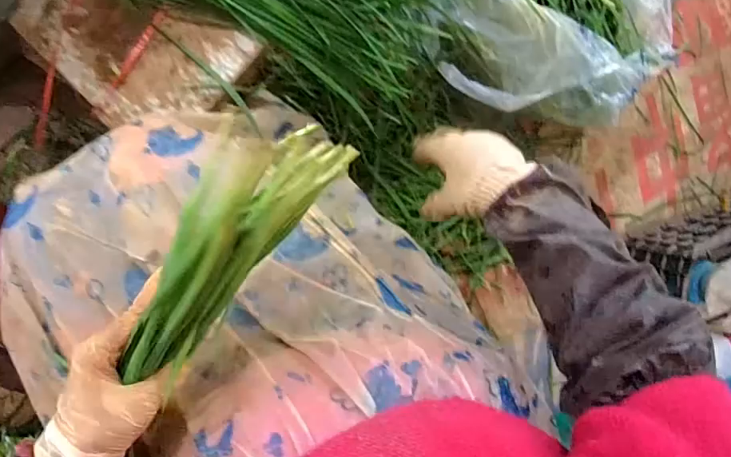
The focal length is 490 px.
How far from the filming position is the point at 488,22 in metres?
0.678

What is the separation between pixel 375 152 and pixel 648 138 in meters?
0.727

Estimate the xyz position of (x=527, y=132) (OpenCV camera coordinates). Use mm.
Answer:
(341, -181, 960)

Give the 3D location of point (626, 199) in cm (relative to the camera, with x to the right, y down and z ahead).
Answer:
(63.2, -4.1, 105.1)

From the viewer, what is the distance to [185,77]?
1.816 ft

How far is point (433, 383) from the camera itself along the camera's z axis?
33.9 centimetres

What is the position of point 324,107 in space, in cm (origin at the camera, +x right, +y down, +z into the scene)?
(-6.8, -20.7, 82.6)

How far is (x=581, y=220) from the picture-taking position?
0.374m

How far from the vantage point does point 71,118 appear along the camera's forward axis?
0.782m

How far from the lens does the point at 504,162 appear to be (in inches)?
16.65

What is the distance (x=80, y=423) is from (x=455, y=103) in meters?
0.806

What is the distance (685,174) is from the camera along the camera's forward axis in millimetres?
1109

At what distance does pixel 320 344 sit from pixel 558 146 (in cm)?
81.6

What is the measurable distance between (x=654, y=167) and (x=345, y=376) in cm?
107.1

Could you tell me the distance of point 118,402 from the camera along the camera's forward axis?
0.272 meters

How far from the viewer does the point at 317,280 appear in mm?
404
